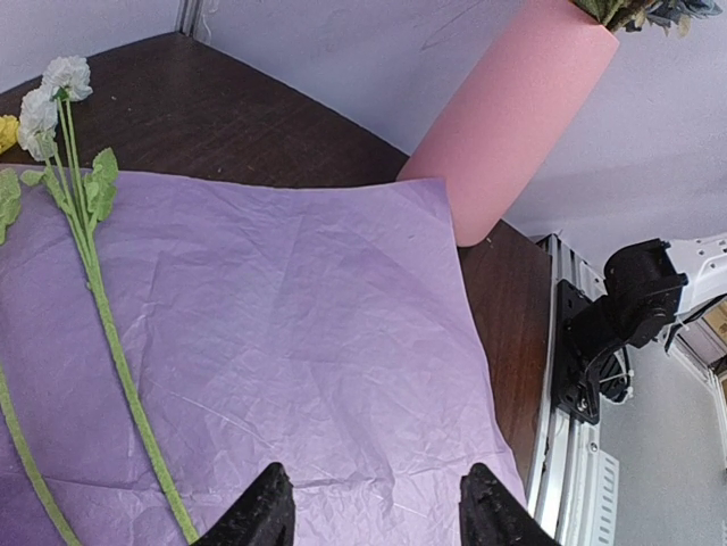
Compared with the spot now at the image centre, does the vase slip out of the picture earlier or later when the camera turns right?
later

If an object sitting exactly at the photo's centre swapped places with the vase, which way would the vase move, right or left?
left

